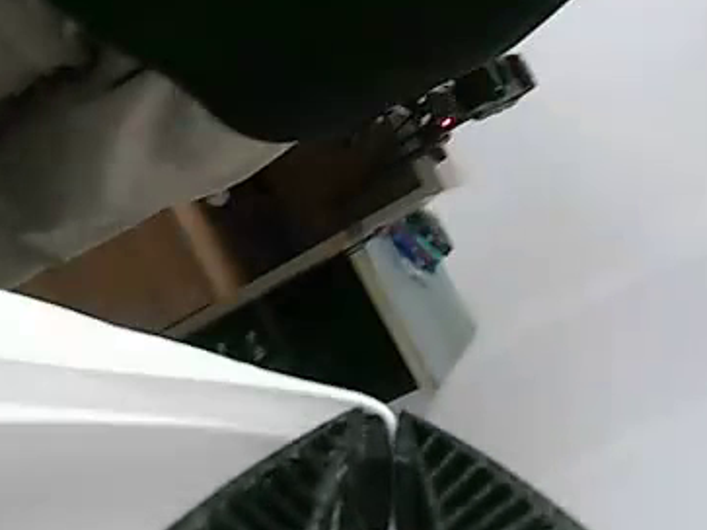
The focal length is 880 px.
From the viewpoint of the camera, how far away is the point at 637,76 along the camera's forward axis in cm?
152.6

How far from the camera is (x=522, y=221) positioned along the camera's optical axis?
158.0 centimetres

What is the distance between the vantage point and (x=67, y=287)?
1329 millimetres

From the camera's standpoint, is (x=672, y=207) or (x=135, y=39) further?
(x=672, y=207)

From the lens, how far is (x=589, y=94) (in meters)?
1.55

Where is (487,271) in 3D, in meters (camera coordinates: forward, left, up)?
(1.598, -0.245, -0.012)

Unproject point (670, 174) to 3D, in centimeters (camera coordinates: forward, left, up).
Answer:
(149.5, -55.1, 15.8)

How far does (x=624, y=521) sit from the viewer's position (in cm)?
113.1

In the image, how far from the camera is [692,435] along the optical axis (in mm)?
1185

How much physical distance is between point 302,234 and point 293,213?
38 millimetres

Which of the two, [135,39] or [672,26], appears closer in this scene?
[135,39]

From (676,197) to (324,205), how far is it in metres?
0.63

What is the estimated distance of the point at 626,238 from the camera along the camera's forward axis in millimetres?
1510

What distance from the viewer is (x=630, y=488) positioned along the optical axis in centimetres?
117.5

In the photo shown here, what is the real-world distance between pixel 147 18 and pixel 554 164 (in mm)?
1123

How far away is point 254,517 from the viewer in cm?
10.4

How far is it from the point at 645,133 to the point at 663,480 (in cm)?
64.4

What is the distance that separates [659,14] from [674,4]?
0.03 metres

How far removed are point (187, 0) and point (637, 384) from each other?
1.01 meters

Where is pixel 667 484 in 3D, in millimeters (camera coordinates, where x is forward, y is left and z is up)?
(1138, -416, -292)
